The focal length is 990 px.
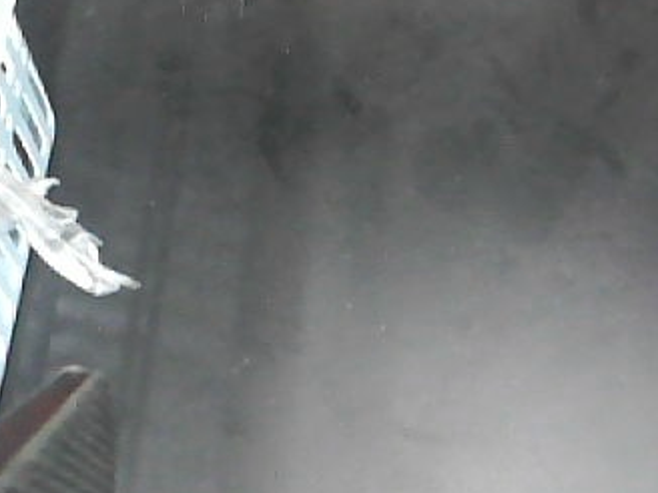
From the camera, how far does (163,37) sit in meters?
0.532

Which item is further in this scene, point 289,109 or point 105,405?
point 289,109

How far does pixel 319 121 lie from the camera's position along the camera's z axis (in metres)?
0.510

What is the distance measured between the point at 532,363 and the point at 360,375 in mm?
80

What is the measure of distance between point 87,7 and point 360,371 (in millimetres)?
249

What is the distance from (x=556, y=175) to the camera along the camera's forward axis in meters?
0.496

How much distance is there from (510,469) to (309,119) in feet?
0.657

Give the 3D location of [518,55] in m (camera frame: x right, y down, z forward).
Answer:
(0.102, -0.103, 0.524)

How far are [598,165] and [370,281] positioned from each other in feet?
0.436

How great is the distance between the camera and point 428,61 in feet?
1.717

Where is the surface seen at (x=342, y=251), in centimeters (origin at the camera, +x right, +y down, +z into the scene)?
(0.6, 0.2, 48.2)

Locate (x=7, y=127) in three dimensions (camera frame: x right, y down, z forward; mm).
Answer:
(-135, -51, 431)

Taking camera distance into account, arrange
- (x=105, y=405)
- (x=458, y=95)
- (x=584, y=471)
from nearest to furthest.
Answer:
(x=105, y=405), (x=584, y=471), (x=458, y=95)

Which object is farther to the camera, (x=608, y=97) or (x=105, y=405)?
(x=608, y=97)

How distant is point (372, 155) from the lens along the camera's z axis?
1.648ft

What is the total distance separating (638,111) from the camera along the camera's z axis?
1.668 ft

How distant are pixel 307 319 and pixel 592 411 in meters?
0.137

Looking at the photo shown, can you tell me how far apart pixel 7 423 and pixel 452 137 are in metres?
0.422

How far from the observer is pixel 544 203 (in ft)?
1.606

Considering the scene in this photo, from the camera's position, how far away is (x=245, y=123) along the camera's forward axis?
1.675ft

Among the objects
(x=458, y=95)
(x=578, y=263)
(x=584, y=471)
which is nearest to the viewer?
(x=584, y=471)

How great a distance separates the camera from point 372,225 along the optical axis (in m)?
0.487

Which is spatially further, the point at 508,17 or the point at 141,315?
the point at 508,17
